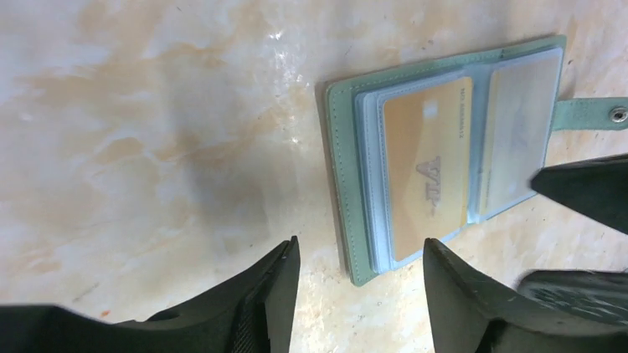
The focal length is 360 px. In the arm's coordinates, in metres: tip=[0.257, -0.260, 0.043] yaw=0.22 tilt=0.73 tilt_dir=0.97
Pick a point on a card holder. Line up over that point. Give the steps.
Card holder: pixel (442, 123)
Spot straight below the gripper: (326, 221)
Offset right in the image ≈ 0.057 m
Offset up in the image ≈ 0.044 m
Image right, in the arm's axes = (cos(yaw), sin(yaw)) = (cos(0.22), sin(0.22)) = (0.976, 0.218)
Image up, in the arm's axes = (-sin(yaw), cos(yaw)) = (-0.218, 0.976)
Move = offset right · image right + offset up · image up = 0.057 · (0.976, 0.218) + 0.044 · (-0.218, 0.976) = (0.046, 0.055) m
Target = tip + move = (0.257, -0.260) + (0.046, 0.055) = (0.303, -0.205) m
Distance to move = √(0.046² + 0.055²) = 0.072 m
Lined up before the move (within 0.02 m)? 0.072 ≥ 0.02, so no
